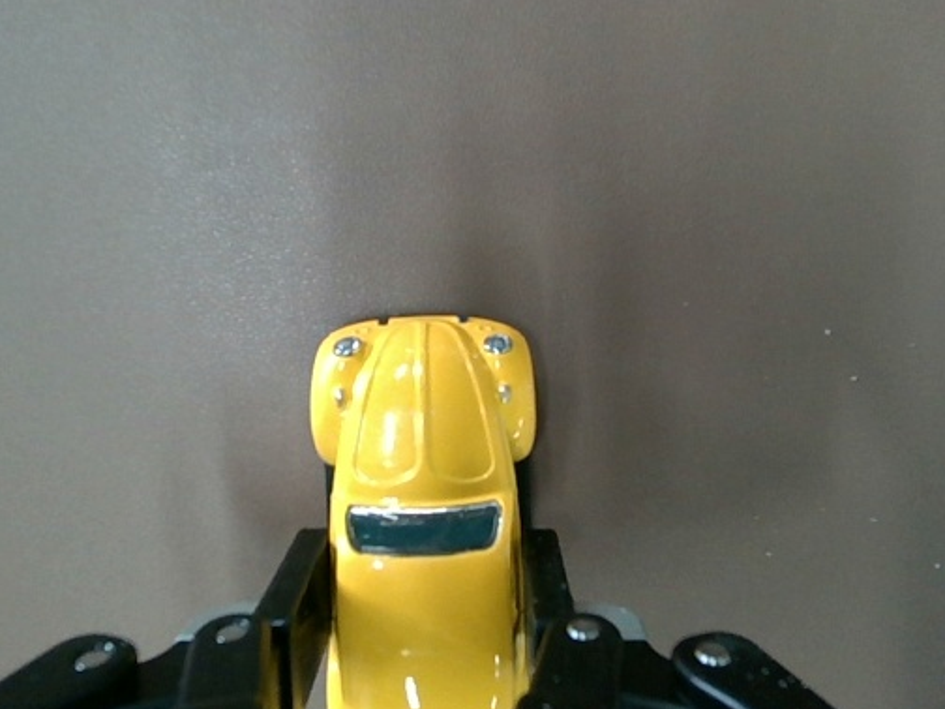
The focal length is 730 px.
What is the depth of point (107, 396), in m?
0.17
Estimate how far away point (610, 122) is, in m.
0.17
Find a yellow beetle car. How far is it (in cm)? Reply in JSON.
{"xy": [420, 398], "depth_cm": 14.4}
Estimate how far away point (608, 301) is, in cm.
16.9
